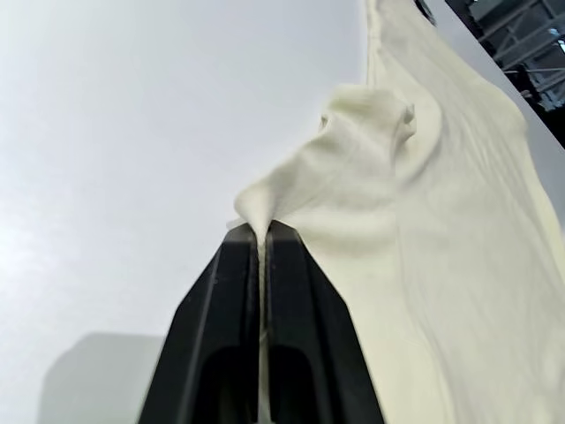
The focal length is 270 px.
I want to know how far point <383, 74> is from the camera.
1. 8.9 in
2. 6.0 in
1
Give the depth of point <365, 273> relative to the camera.
1. 4.7 in
2. 2.3 in
1
Tell me how far into the scene point <356, 242> sits, measured from the camera.
1. 1.7 in
2. 4.7 in
3. 7.8 in
4. 2.8 in
2
distance camera point <439, 184>
1. 4.3 in
2. 23.3 in
3. 13.2 in
4. 7.5 in
4
What's the distance from my viewpoint to point <48, 239>?
1. 3.2 in
2. 1.9 in
1
Guess how far point <274, 266> is from the lens.
1. 2.7 in
2. 0.8 in
3. 0.4 in
4. 1.5 in
1
